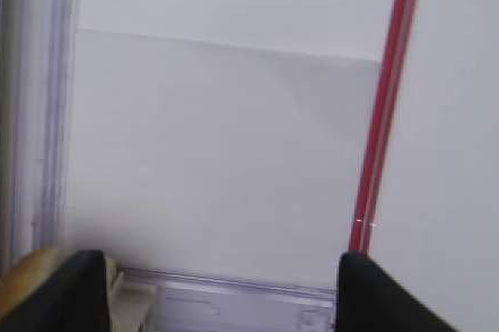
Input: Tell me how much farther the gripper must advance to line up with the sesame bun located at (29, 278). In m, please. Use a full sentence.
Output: Ignoring sideways offset, the sesame bun located at (29, 278) is ahead of the fingertips along the gripper's axis by 0.100 m.
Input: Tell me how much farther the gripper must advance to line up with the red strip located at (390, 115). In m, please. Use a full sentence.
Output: Ignoring sideways offset, the red strip located at (390, 115) is ahead of the fingertips along the gripper's axis by 0.160 m.
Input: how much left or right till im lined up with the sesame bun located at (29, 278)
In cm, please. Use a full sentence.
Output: The TCP must translate sideways to align with the sesame bun located at (29, 278), by 8.1 cm to the left.
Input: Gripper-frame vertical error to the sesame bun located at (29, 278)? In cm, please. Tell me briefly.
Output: It's 6.6 cm down in the gripper's frame.
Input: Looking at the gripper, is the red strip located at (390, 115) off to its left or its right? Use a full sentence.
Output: Aligning the TCP with the red strip located at (390, 115) requires a shift to the right.
